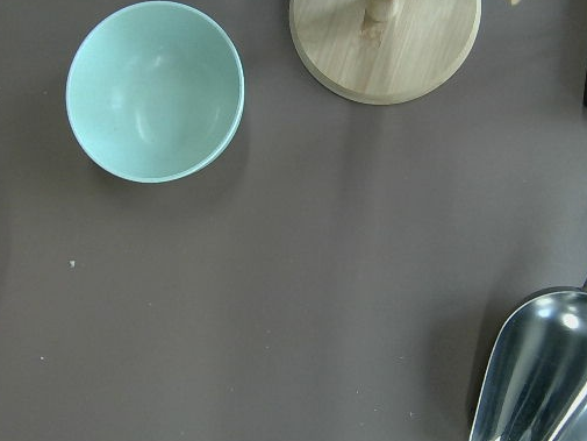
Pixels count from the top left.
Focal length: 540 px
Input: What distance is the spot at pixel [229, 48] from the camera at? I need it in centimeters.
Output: 38.4
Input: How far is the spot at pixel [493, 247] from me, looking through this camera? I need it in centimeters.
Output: 41.1
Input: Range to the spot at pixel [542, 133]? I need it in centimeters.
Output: 40.9
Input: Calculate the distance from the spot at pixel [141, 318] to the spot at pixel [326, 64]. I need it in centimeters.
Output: 25.3
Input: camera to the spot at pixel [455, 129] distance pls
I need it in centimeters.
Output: 41.8
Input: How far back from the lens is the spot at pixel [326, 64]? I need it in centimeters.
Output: 42.2
